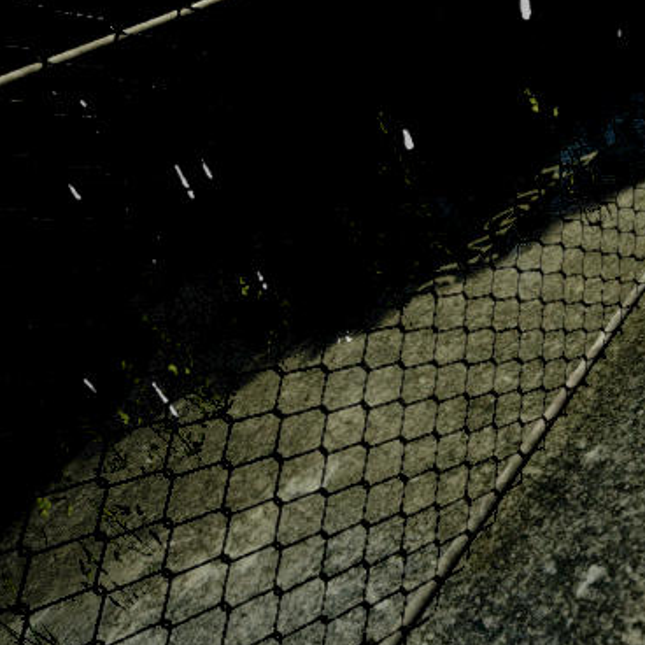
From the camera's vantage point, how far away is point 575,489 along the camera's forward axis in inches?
59.1

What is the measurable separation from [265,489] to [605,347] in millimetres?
1637

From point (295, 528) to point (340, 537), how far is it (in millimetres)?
287

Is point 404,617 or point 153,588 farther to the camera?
point 153,588

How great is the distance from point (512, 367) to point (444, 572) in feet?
3.53

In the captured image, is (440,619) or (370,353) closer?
(440,619)

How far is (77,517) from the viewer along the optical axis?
3.90m

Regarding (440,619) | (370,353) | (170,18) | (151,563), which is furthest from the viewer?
(370,353)

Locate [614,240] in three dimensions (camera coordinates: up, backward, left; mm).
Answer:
(416, -2688, -1500)

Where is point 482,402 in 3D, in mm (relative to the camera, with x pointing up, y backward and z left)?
(-322, -2170, -650)

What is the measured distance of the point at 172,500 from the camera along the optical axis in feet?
10.5

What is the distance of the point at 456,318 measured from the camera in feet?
9.97

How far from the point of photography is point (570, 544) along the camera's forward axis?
1.36 m

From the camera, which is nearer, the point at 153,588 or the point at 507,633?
the point at 507,633

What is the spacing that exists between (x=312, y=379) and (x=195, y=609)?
1605mm

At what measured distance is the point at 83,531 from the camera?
11.9 ft

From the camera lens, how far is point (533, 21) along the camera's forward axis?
4.71m

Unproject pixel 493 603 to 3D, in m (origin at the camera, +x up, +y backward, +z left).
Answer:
(-0.72, -1.36, -0.44)

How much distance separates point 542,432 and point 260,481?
1.54 metres

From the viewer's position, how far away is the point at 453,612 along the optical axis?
1.42 metres

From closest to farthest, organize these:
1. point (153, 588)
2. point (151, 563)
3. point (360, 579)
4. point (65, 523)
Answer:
point (360, 579) < point (153, 588) < point (151, 563) < point (65, 523)

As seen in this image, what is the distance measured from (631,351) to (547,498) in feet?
2.26

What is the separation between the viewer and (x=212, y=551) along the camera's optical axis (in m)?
2.46
